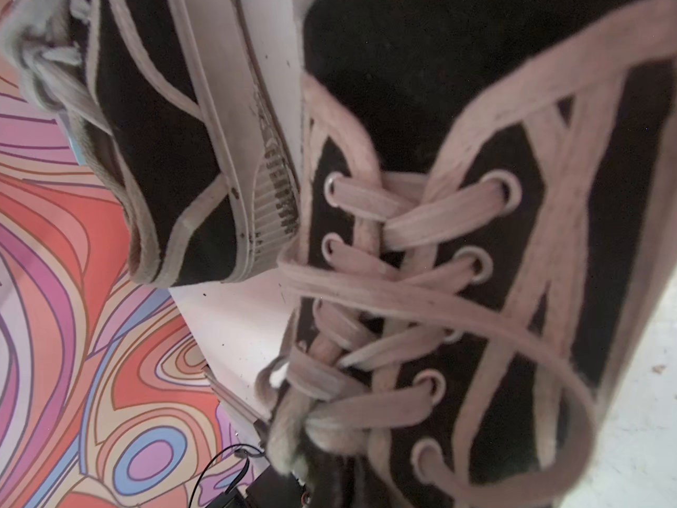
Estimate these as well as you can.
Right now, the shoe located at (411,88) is 3.5 inches from the gripper tips.
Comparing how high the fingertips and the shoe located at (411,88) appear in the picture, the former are lower.
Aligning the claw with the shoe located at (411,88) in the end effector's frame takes 0.5 inches to the right and 3.4 inches up.
